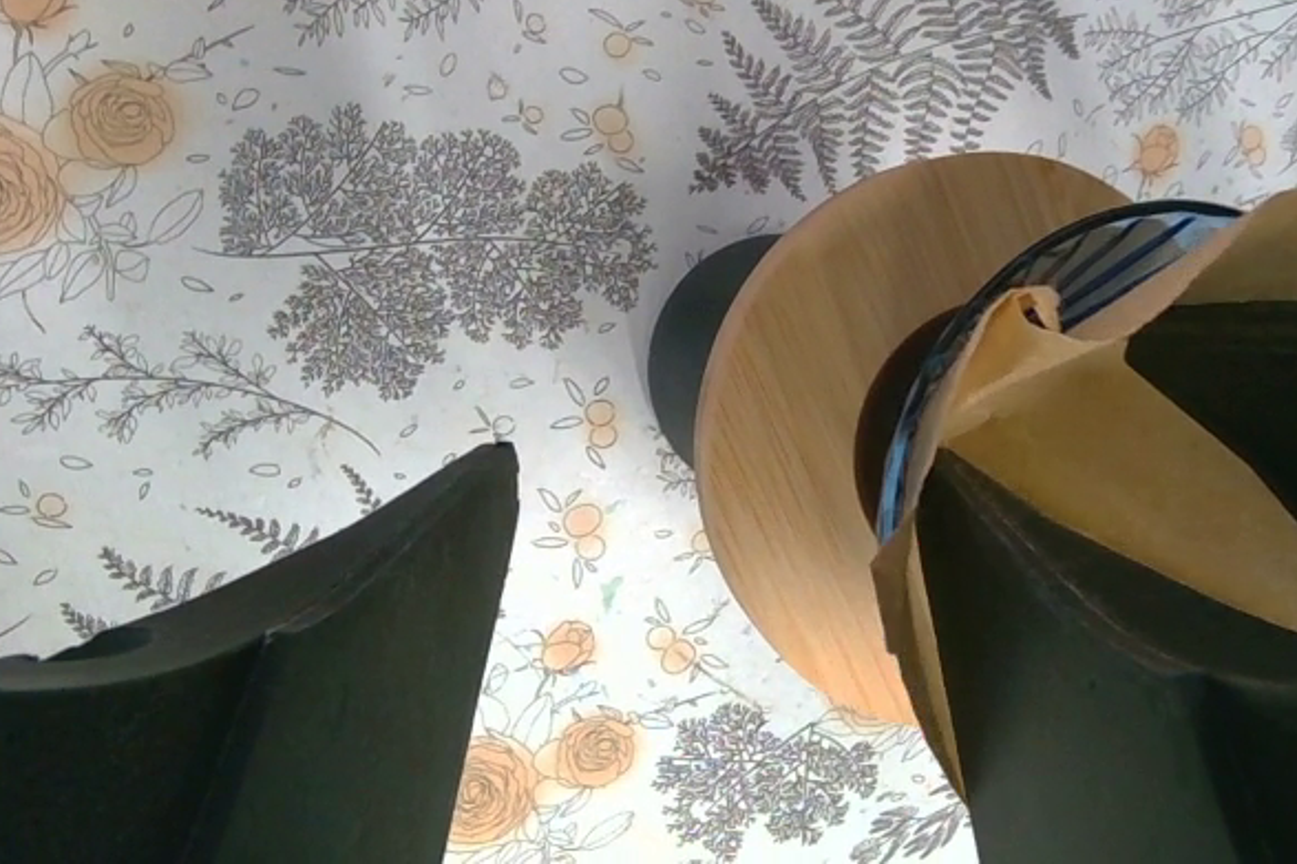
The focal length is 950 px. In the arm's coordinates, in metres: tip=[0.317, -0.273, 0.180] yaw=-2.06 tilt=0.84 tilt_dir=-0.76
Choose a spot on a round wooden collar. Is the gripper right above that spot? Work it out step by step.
Round wooden collar: pixel (900, 246)
Spot straight below the gripper: (575, 365)
Offset right in the image ≈ 0.045 m
Offset up in the image ≈ 0.035 m
Image right, in the arm's axes = (cos(yaw), sin(yaw)) = (cos(-2.06), sin(-2.06)) = (-0.470, -0.883)
Image up, in the arm's axes = (-sin(yaw), cos(yaw)) = (0.883, -0.470)
Move = offset right × image right + offset up × image up = 0.045 × (-0.470, -0.883) + 0.035 × (0.883, -0.470) = (0.010, -0.056) m
New position = tip + move = (0.317, -0.273) + (0.010, -0.056) = (0.327, -0.329) m
Distance to move = √(0.010² + (-0.056)²) = 0.057 m
Lined up (within 0.02 m)? 0.057 ≥ 0.02, so no
